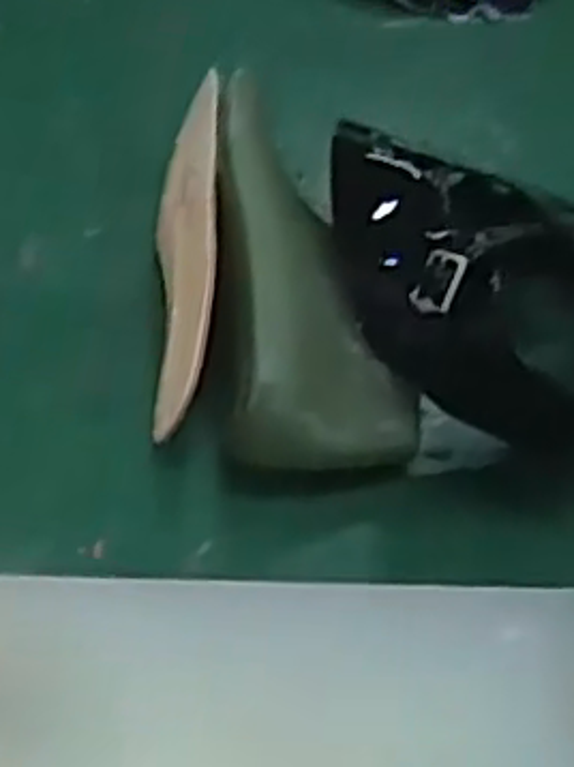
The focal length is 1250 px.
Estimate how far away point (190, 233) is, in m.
0.533
